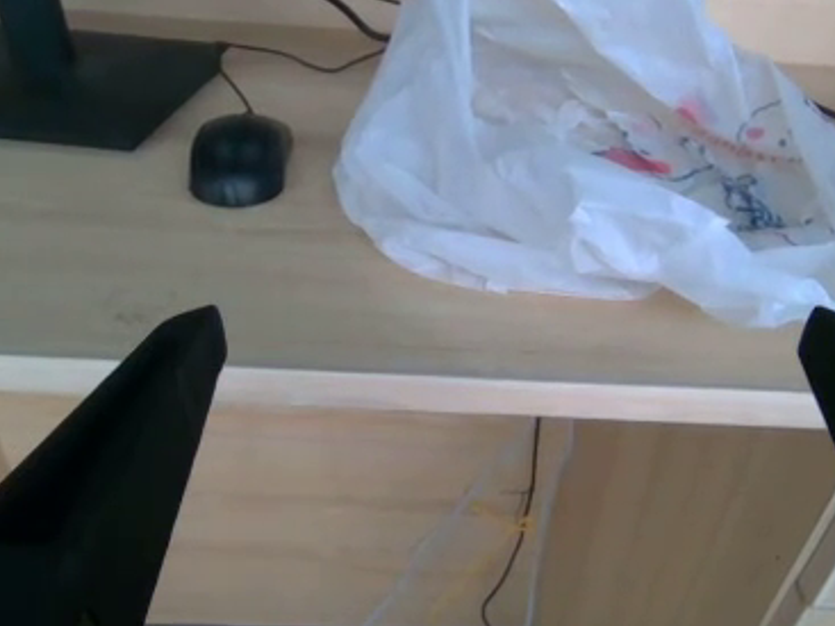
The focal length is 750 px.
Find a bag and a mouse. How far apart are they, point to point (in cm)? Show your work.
Bag: pixel (563, 185), depth ≈ 29.1 cm
Mouse: pixel (244, 142), depth ≈ 40.4 cm
Difference across the image ≈ 16.5 cm
Depth difference = 40.4 - 29.1 = 11.3 cm
Straight-line distance = √(difference across the image² + depth difference²) = √(16.5² + 11.3²) = 20.0 cm
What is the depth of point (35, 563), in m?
0.076
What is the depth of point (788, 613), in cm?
42.5
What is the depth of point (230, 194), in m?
0.392
